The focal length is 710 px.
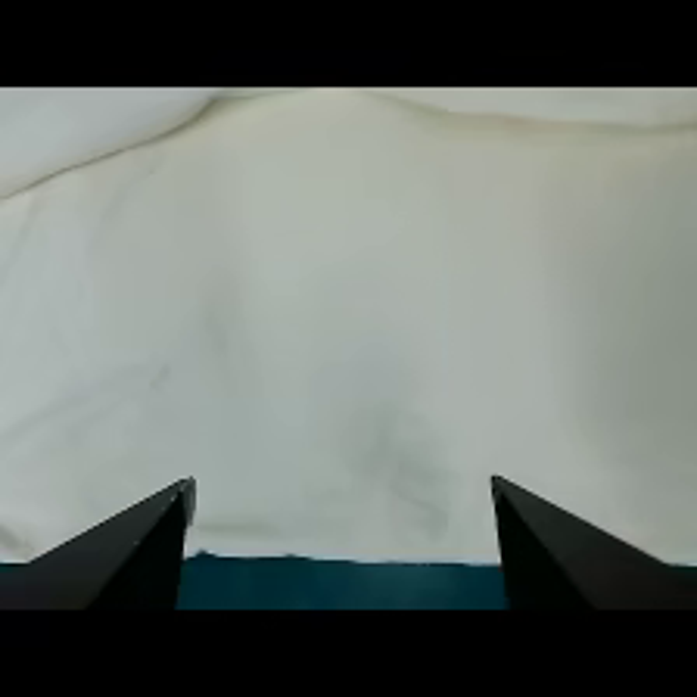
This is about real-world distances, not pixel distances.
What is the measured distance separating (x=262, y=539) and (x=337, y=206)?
145 millimetres

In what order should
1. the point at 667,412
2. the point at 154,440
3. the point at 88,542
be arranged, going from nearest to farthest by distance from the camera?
the point at 88,542 < the point at 667,412 < the point at 154,440

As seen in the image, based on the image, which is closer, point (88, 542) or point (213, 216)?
point (88, 542)

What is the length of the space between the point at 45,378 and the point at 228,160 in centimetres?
14.4

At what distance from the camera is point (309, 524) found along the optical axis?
0.30 m

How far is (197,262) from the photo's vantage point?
0.982ft

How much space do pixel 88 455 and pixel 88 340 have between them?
2.24 inches

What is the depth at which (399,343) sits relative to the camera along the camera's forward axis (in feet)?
0.88

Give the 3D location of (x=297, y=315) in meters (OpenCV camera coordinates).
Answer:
(-0.002, -0.029, 0.284)

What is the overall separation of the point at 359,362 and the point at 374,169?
0.235 ft

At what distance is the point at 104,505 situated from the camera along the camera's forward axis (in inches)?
13.71

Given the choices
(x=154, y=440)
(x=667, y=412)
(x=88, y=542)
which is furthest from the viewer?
(x=154, y=440)

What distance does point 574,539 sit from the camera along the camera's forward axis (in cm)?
12.8

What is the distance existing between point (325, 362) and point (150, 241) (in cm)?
9.5

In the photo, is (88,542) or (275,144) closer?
(88,542)

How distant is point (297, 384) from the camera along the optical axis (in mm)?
289

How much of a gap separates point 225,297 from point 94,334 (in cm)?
7.4

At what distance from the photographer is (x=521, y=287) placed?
0.24 meters

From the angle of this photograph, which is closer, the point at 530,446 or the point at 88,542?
the point at 88,542

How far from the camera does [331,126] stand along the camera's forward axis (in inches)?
10.39

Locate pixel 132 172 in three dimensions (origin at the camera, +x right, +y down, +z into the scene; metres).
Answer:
(-0.073, -0.092, 0.305)

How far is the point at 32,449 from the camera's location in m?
0.36

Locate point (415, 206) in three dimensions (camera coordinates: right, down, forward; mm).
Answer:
(40, -65, 256)
